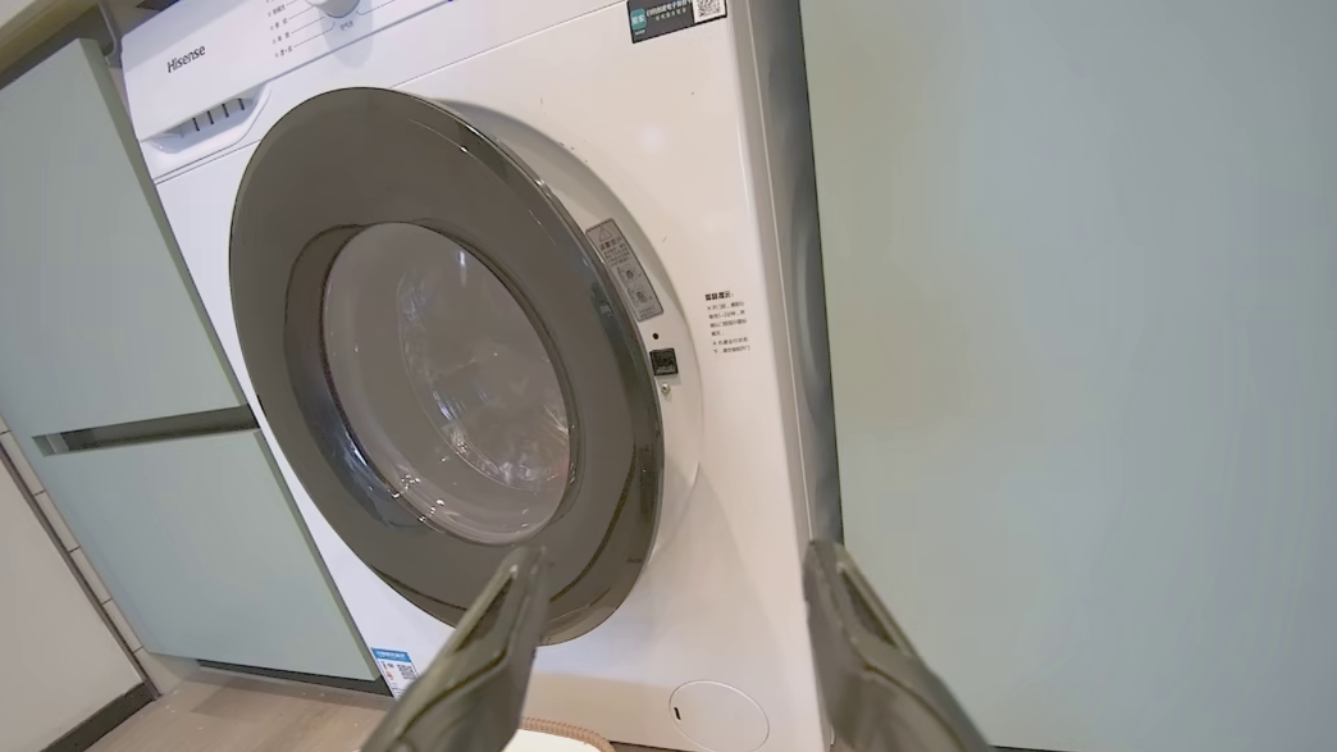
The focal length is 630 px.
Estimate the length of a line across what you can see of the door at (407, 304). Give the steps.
Real size ≈ 50.3 cm
Edges: (286, 114), (608, 617)
Size in pixels = √((608 − 286)² + (617 − 114)²) = 597 px
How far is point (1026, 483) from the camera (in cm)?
47.6
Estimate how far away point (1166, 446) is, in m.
0.435
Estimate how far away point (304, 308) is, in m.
0.610
